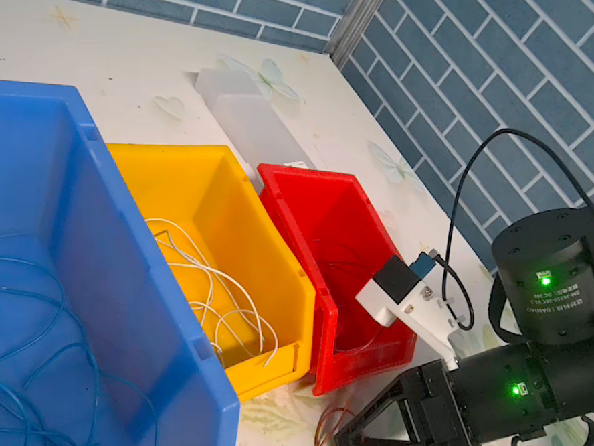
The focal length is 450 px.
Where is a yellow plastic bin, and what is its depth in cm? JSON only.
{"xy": [226, 205], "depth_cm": 36.8}
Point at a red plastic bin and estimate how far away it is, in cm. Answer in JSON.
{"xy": [344, 231], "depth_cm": 44.9}
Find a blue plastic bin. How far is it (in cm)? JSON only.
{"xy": [122, 231], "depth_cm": 23.7}
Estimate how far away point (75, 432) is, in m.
0.266
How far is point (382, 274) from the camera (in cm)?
32.9
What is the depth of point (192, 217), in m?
0.399
